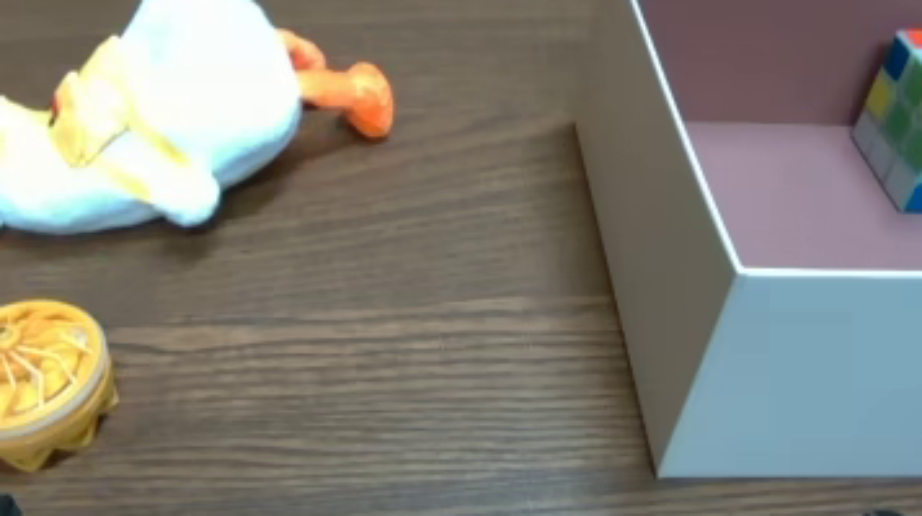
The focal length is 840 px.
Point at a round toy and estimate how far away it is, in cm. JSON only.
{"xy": [21, 393], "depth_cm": 24.4}
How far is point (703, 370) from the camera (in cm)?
22.6
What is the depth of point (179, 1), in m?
0.306
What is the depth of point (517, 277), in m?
0.321
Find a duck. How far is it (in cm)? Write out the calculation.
Location: (166, 122)
Edges: (124, 32), (211, 214)
Apparent span = sqrt((211 - 124)^2 + (214 - 32)^2) = 202 px
Actual span: about 7.5 cm
Distance = focal length * actual span / apparent span = 840 * 7.5 / 202 = 31.2 cm
